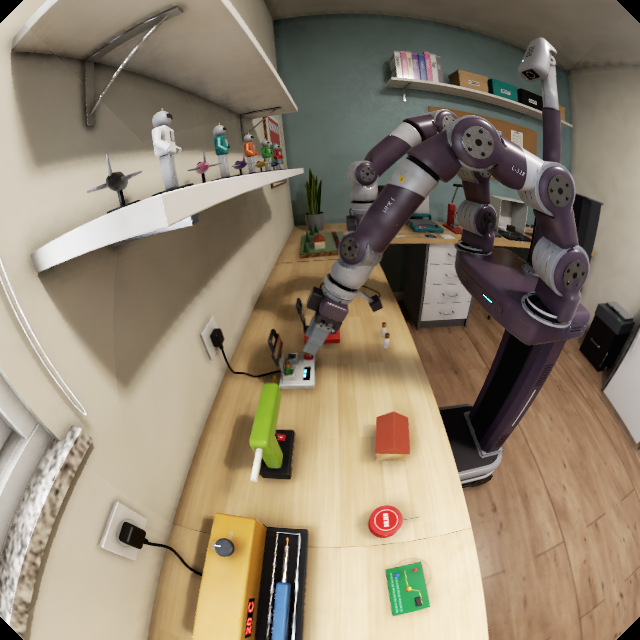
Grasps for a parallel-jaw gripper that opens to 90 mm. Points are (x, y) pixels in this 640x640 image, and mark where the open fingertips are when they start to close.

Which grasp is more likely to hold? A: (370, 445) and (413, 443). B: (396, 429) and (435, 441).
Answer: A

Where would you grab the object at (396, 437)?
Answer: [[370, 436], [413, 437]]

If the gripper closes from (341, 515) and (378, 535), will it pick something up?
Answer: No

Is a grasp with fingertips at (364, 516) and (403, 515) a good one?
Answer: Yes

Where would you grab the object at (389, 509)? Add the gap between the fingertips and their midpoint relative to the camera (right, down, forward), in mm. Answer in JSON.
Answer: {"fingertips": [[365, 514], [403, 531]], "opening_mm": 76, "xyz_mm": [111, 348, 347]}

